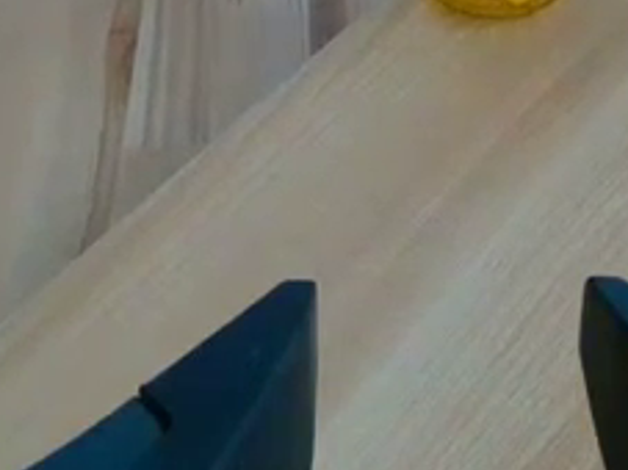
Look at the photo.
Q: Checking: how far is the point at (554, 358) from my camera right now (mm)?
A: Around 282 millimetres
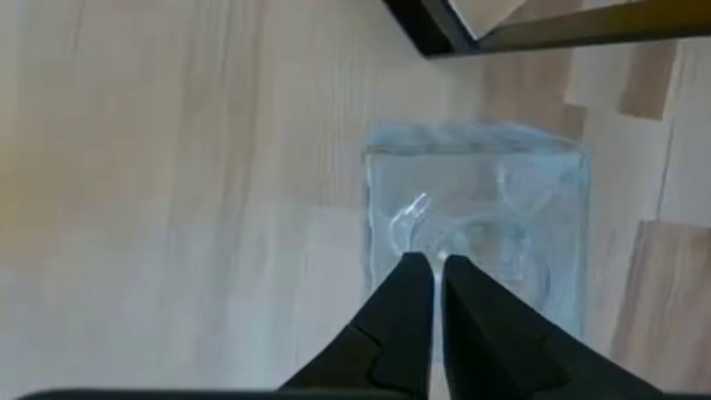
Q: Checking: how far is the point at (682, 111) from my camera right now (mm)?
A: Around 212 millimetres
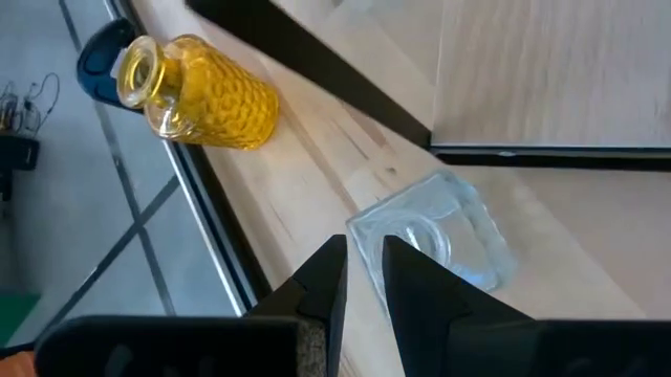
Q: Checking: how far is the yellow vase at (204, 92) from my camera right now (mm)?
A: Around 217 millimetres
